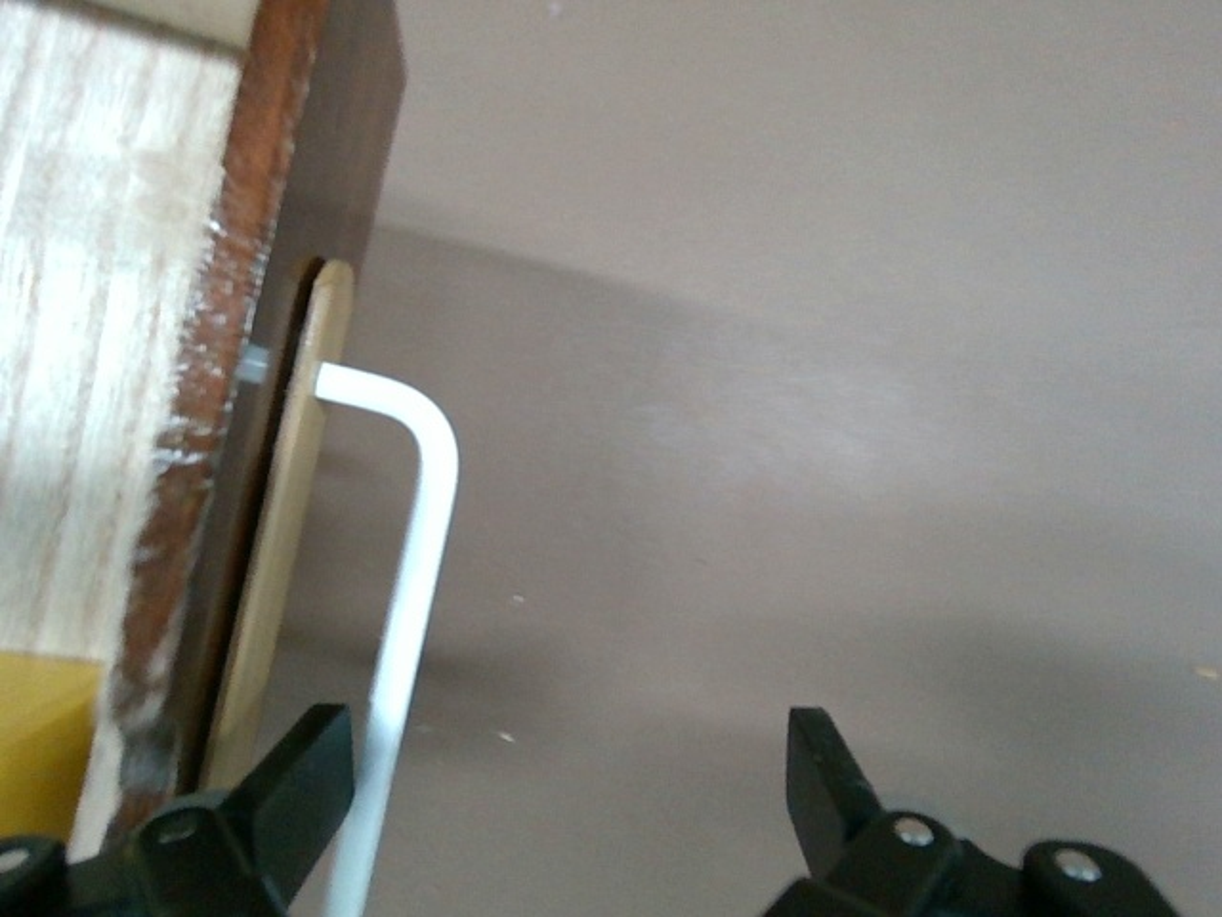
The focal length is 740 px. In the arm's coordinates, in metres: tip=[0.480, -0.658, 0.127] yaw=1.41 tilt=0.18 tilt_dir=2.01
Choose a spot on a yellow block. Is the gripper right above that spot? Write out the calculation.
Yellow block: pixel (48, 696)
Spot straight below the gripper: (543, 627)
Offset right in the image ≈ -0.107 m
Offset up in the image ≈ 0.017 m, ignoring height (the point only appears below the landing spot because of the viewpoint)
Image right, in the arm's axes = (cos(yaw), sin(yaw)) = (cos(1.41), sin(1.41)) = (0.160, 0.987)
Image up, in the arm's axes = (-sin(yaw), cos(yaw)) = (-0.987, 0.160)
Move = offset right × image right + offset up × image up = -0.107 × (0.160, 0.987) + 0.017 × (-0.987, 0.160) = (-0.034, -0.103) m
Goal = tip + move = (0.480, -0.658) + (-0.034, -0.103) = (0.446, -0.761) m
Length of the move = √((-0.034)² + (-0.103)²) = 0.108 m
Lined up (within 0.02 m)? 0.108 ≥ 0.02, so no
